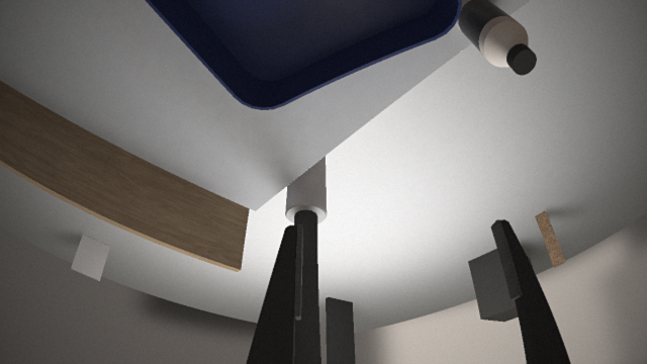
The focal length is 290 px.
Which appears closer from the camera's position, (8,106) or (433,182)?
(8,106)

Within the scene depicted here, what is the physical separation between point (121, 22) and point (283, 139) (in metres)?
0.32

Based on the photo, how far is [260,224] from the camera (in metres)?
1.95

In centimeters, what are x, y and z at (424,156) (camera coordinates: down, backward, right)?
(-13.1, -144.0, 51.3)

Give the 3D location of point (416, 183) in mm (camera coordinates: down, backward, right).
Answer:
(9, -1614, 524)

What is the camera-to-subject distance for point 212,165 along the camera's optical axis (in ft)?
1.73

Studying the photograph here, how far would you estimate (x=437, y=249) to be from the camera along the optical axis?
7.599ft

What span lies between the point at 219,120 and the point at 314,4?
0.780 feet

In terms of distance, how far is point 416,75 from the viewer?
15.17 inches

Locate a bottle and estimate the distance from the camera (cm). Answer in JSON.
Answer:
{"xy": [496, 35], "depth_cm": 23.6}

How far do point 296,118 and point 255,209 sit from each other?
0.28m

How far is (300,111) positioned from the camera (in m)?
0.44

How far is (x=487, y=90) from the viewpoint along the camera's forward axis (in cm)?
111.0

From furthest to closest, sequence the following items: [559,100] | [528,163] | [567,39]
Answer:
[528,163], [559,100], [567,39]

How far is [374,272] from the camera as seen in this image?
2.66 metres

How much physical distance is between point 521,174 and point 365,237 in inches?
45.87

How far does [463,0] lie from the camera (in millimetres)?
288

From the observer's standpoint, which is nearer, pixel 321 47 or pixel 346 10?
pixel 346 10
